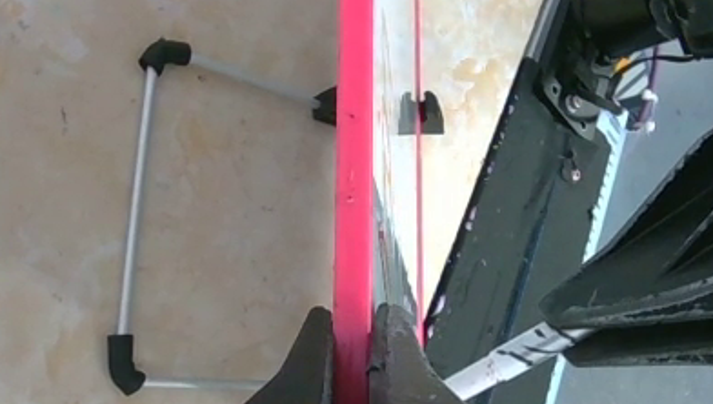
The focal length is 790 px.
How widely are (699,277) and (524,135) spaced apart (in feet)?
1.158

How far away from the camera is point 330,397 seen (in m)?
0.097

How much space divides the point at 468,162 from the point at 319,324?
15.34 inches

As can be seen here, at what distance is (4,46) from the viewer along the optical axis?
12.34 inches

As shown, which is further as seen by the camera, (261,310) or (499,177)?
(499,177)

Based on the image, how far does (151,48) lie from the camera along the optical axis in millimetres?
353

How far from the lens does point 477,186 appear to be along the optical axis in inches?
20.16

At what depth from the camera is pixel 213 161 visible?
0.373 m

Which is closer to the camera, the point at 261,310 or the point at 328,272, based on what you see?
the point at 261,310

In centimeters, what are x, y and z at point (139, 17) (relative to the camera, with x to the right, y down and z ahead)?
(-9.8, -8.3, 35.7)

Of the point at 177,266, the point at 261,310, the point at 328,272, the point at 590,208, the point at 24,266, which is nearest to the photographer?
the point at 24,266

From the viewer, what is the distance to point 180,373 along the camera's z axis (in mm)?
345

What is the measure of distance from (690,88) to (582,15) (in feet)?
0.701

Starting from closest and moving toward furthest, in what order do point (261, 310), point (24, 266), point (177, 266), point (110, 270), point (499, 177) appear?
point (24, 266)
point (110, 270)
point (177, 266)
point (261, 310)
point (499, 177)

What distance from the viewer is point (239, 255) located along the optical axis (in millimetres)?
375

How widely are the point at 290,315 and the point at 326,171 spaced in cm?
8.0

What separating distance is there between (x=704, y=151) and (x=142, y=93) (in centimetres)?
23.5

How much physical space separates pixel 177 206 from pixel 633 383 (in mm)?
406

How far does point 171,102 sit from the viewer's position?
1.188ft

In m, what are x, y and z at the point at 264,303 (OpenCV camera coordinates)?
(-0.045, 0.049, 0.382)

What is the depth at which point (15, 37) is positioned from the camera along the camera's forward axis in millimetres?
317

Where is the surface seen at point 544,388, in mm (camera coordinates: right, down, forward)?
(126, 125, 522)

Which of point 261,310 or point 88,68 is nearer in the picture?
point 88,68
